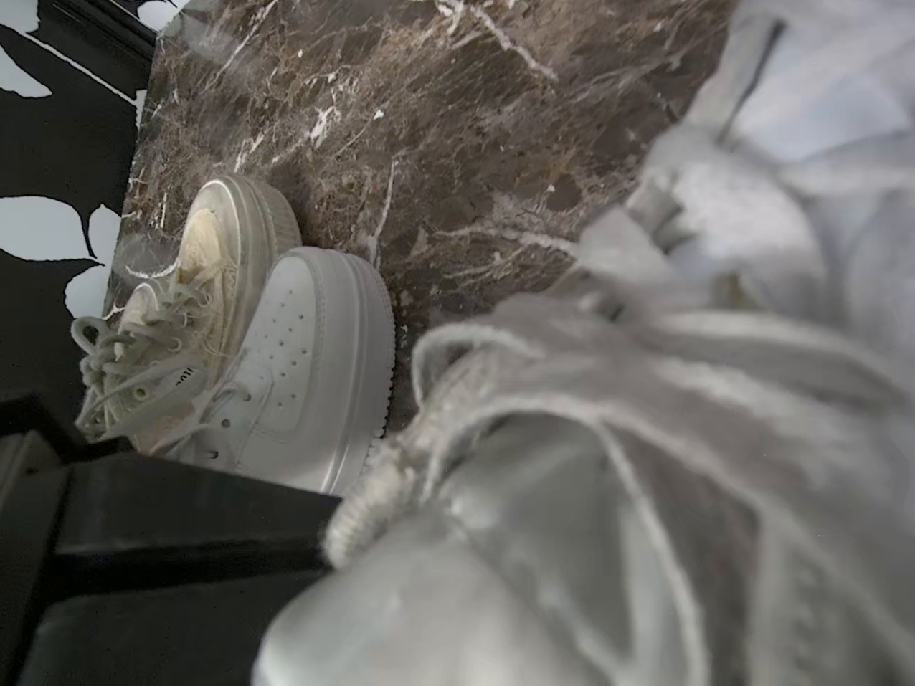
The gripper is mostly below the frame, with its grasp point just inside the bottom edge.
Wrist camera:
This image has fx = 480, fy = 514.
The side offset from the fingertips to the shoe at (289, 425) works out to 8.3 centimetres to the left.
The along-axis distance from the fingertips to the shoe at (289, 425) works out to 12.6 centimetres.
